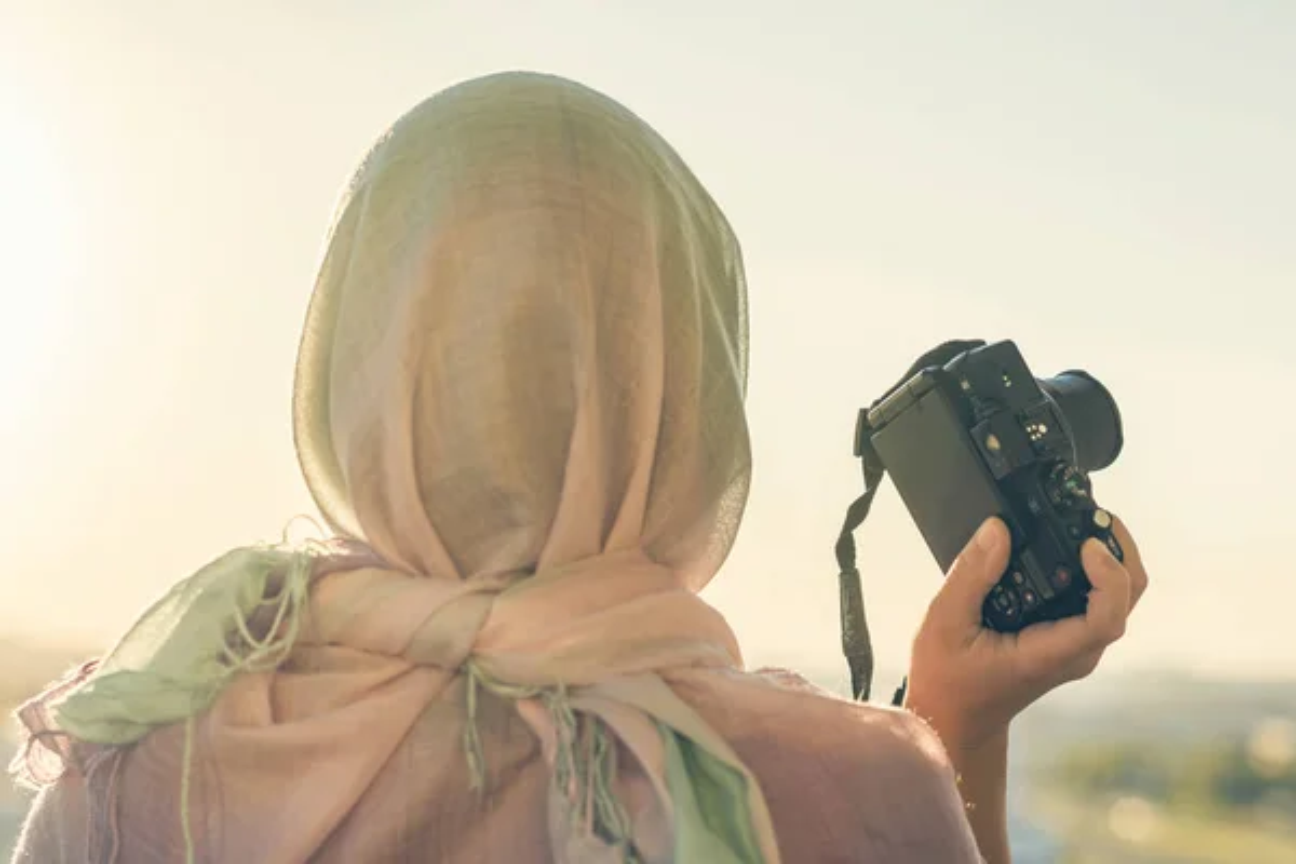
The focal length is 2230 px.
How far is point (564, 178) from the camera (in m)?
0.820
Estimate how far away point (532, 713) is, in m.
0.770
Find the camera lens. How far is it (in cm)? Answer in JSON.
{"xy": [1087, 417], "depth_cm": 95.8}
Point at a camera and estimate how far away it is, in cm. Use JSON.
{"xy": [1001, 469], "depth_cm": 90.5}
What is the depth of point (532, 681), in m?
0.772
